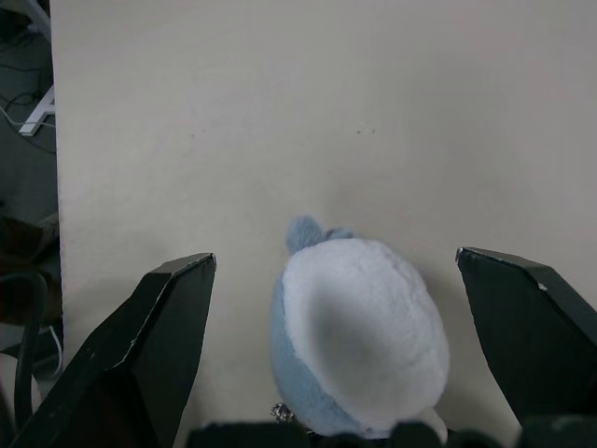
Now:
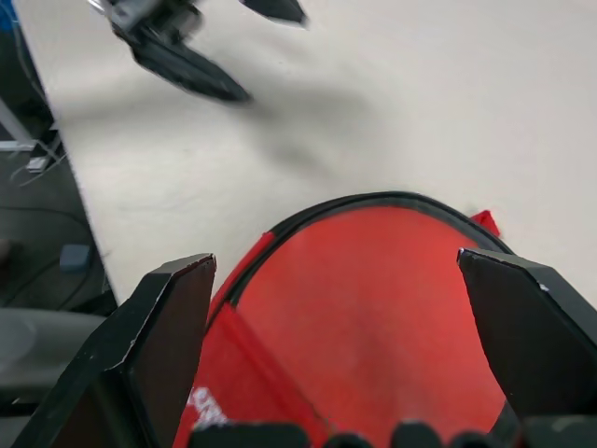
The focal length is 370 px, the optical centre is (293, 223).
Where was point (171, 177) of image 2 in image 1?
hidden
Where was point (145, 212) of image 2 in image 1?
hidden
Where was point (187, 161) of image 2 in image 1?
hidden
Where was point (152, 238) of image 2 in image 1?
hidden
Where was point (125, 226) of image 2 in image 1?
hidden
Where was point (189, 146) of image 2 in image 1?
hidden
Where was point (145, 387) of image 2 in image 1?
on the gripper
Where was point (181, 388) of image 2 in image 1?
on the gripper
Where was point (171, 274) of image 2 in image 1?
on the gripper
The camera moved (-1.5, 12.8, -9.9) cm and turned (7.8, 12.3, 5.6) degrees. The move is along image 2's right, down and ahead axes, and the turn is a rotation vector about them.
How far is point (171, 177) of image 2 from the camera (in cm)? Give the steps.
Same point in image 1: hidden, so can't triangulate
Depth ~ 28.7 cm
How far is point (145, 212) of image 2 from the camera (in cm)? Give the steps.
Same point in image 1: hidden, so can't triangulate
Depth ~ 27.0 cm
